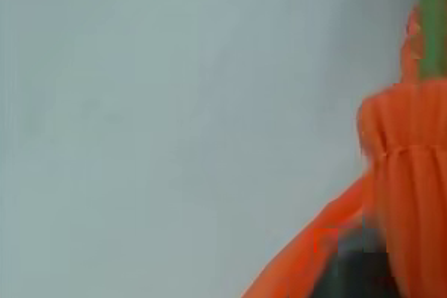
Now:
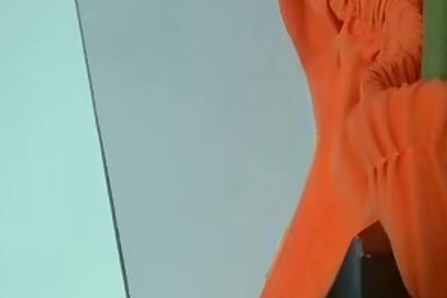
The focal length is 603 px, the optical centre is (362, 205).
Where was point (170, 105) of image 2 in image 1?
[62, 186]
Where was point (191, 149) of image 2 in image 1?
[78, 237]
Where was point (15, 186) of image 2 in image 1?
out of view
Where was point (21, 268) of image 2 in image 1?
out of view
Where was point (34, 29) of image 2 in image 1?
out of view
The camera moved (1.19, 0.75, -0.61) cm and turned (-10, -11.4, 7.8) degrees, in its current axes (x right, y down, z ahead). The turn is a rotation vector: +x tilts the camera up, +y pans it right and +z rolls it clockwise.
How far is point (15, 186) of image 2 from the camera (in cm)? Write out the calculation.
Same point in image 1: out of view, so can't triangulate
Estimated depth: about 38.5 cm
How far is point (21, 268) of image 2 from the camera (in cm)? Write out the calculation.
Same point in image 1: out of view, so can't triangulate
Estimated depth: about 36.2 cm
